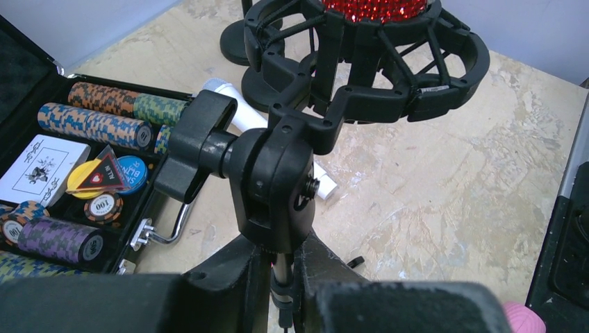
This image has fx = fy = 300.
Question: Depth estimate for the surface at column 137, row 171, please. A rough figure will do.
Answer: 37 cm

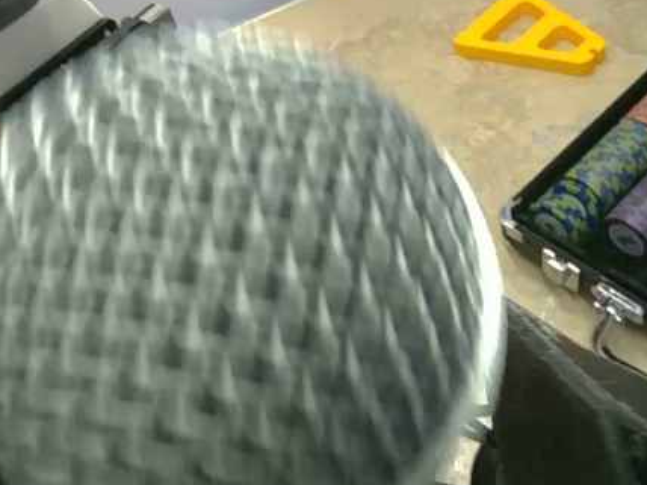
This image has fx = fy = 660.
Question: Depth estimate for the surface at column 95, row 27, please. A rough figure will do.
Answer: 22 cm

